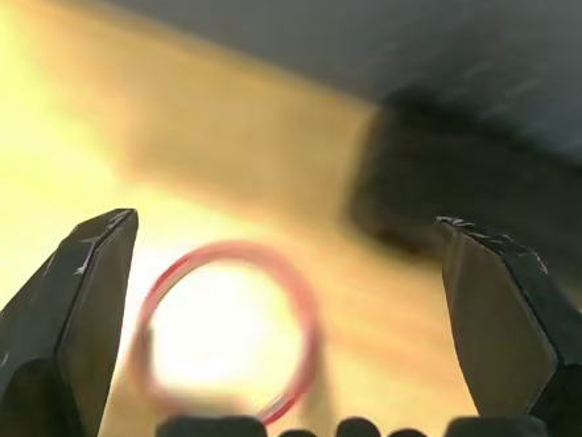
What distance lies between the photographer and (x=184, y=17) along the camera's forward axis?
276 mm

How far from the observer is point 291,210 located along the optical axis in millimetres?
284

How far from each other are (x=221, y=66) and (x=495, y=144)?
157mm

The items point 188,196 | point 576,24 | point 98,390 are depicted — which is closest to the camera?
point 98,390

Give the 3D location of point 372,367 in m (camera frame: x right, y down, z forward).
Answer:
(0.041, 0.076, 0.272)

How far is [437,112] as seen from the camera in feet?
0.927

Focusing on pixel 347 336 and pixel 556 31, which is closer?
pixel 556 31

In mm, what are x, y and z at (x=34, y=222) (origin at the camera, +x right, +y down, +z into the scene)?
(-127, 2, 247)

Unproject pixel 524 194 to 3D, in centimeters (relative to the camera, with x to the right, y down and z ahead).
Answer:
(12.1, -1.3, 28.3)

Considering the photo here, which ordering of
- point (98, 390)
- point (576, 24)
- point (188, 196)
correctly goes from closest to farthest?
point (98, 390) → point (576, 24) → point (188, 196)

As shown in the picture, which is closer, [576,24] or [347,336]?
[576,24]

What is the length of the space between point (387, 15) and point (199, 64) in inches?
4.33

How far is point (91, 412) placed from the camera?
8.8 centimetres

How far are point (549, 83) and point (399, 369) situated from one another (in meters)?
0.161

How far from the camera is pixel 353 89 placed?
0.992 ft

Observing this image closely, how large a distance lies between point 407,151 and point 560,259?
9.6 cm

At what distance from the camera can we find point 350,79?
0.295 meters

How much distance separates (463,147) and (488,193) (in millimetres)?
27

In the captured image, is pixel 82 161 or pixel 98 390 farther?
pixel 82 161

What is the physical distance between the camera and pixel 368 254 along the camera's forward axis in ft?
0.951

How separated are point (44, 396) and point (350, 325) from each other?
0.695 feet

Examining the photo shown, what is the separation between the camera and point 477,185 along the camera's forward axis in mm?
278

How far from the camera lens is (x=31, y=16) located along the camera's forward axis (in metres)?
0.280
